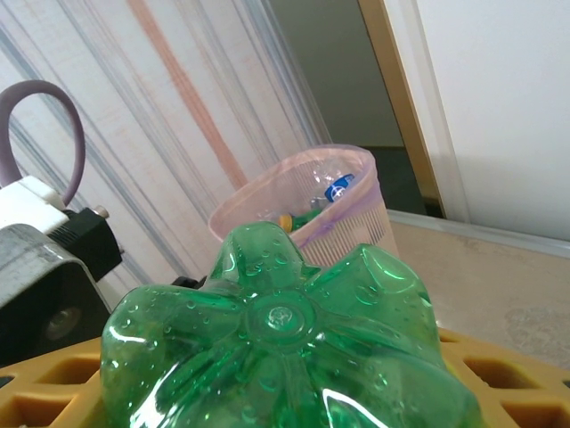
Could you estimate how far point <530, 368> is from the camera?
approximately 6.6 centimeters
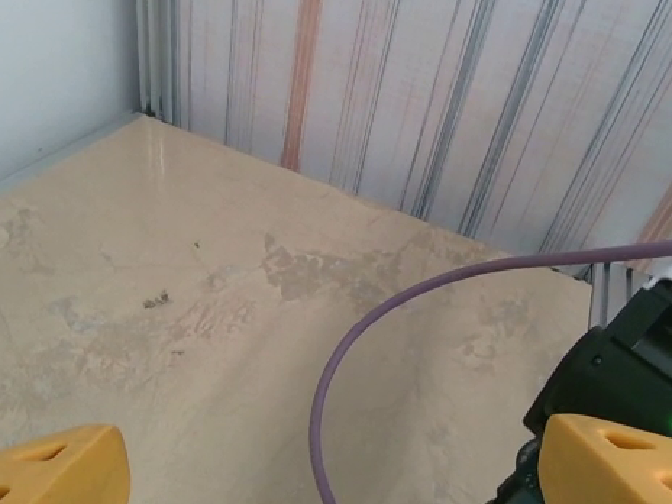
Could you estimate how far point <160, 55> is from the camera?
approximately 88.2 centimeters
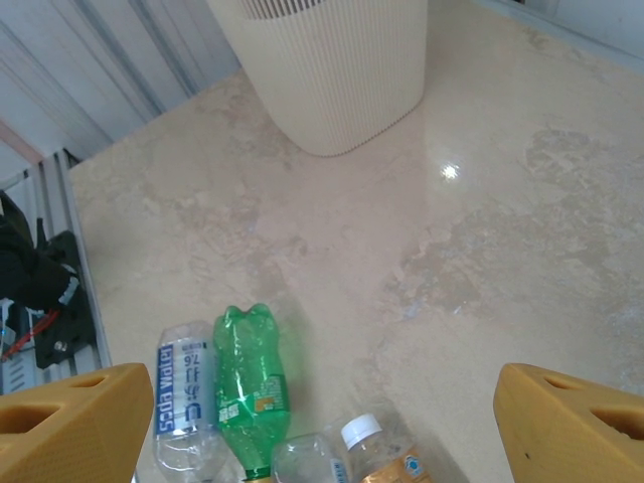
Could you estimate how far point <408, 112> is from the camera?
approximately 52.8 centimeters
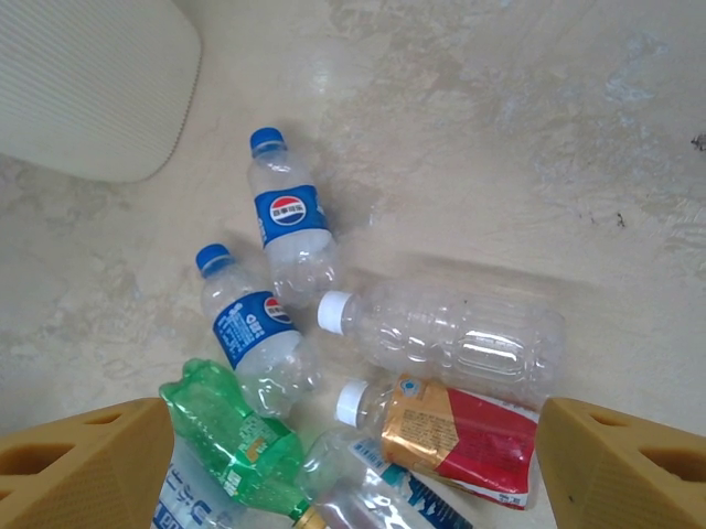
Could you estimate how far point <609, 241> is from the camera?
approximately 29.8 centimeters
